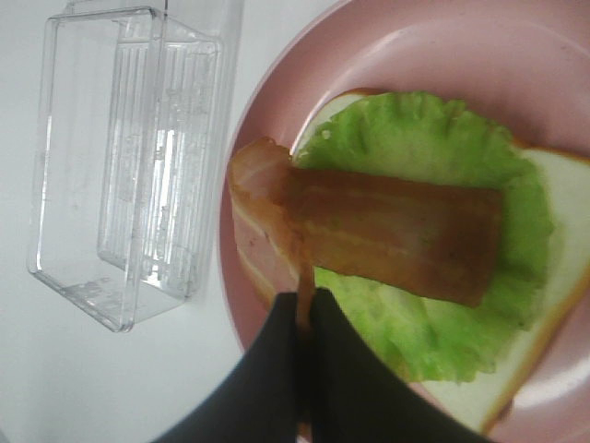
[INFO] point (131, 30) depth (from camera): 34cm
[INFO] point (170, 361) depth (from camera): 32cm
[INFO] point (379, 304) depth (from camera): 19cm
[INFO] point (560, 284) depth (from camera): 15cm
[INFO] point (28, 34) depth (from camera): 46cm
